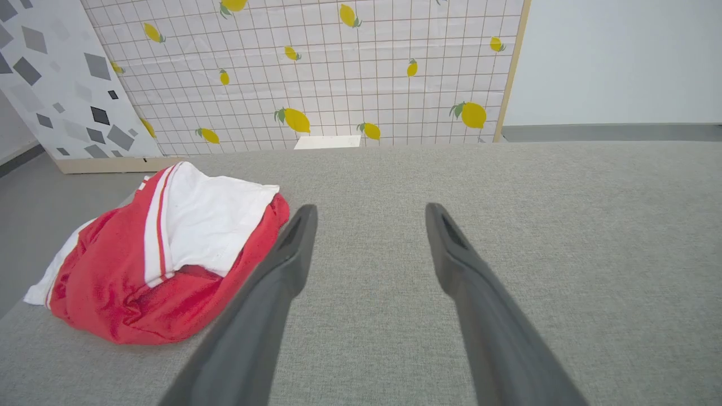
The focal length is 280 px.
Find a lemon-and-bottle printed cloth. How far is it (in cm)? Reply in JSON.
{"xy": [249, 74], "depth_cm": 89.0}
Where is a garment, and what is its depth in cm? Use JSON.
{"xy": [154, 264], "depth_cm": 22.6}
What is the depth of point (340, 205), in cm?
33.2
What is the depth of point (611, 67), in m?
0.951
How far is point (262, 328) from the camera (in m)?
0.064
